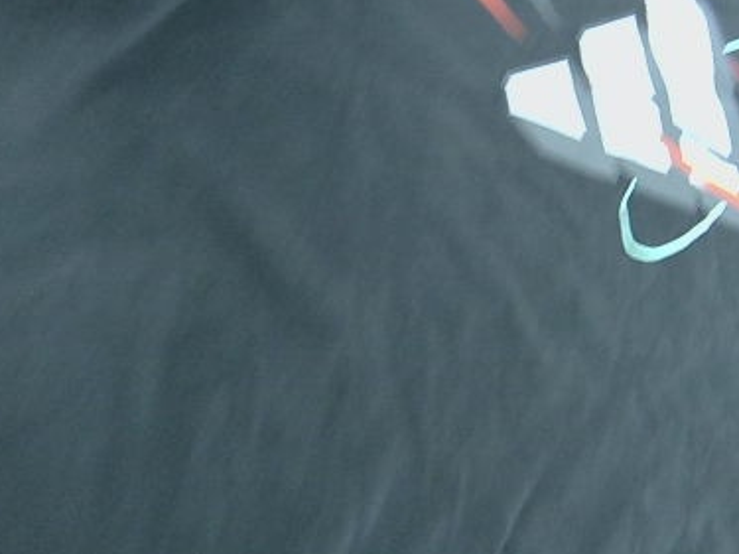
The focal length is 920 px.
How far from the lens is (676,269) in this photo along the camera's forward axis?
404 millimetres

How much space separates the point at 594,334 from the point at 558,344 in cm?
2.2

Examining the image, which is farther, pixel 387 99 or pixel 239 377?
pixel 387 99

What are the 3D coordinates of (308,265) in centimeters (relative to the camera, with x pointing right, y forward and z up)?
(-2.0, 30.0, 0.4)

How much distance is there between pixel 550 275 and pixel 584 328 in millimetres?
27

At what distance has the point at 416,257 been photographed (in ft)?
1.060

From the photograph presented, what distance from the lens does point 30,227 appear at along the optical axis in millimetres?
264

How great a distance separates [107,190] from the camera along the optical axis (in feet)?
0.907

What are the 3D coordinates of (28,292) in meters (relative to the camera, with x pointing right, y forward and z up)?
(-0.096, 0.261, -0.004)

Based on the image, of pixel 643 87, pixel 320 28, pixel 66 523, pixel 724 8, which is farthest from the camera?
pixel 724 8

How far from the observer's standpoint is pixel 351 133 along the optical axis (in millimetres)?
318

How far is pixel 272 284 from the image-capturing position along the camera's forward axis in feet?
0.964

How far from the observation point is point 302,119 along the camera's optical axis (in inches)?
12.21

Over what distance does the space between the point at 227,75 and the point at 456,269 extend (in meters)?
0.104

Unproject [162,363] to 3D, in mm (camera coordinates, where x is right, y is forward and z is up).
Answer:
(-61, 274, -26)

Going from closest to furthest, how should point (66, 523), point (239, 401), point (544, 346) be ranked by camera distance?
point (66, 523)
point (239, 401)
point (544, 346)

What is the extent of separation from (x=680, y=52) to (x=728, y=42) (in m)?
0.043

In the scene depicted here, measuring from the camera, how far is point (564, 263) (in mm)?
363

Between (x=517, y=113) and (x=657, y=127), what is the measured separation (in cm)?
8.5

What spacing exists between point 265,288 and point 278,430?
4.5 cm

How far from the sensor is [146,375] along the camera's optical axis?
0.887 feet

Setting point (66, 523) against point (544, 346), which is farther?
point (544, 346)

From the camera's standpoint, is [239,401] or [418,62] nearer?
[239,401]
